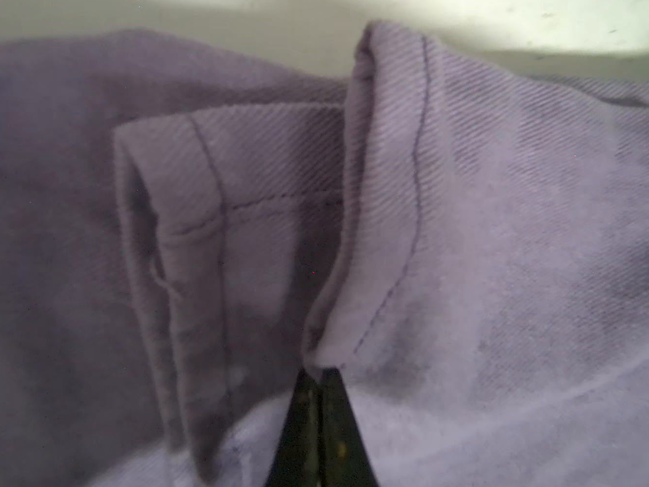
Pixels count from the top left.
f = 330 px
1. quick check: the trousers seen at <560, 237> left or right of the tool tip
a) left b) right
b
2. Tell me how far into the scene the trousers seen at <560, 237> sits, measured from the camera.
a) 23.9 centimetres b) 10.5 centimetres c) 15.8 centimetres d) 6.9 centimetres
b
3. How far vertically does the trousers seen at <560, 237> sit from the gripper's forward line, in the gripper's own frame?
a) up 3.0 centimetres b) down 3.0 centimetres
a
